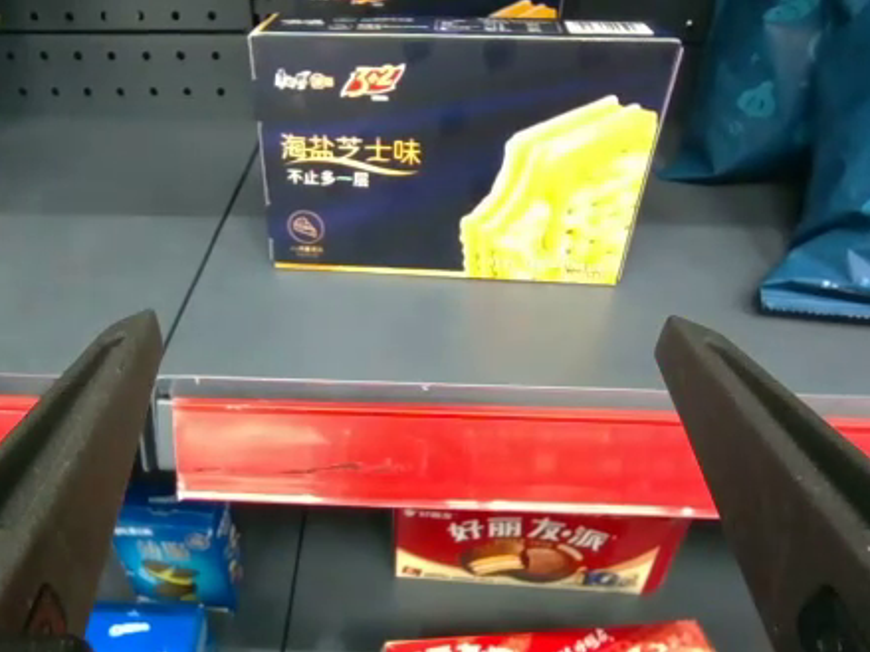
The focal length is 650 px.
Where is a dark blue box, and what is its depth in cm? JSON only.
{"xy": [460, 159], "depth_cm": 27.5}
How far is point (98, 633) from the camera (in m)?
0.465
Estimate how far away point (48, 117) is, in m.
0.496
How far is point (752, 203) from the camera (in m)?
0.362
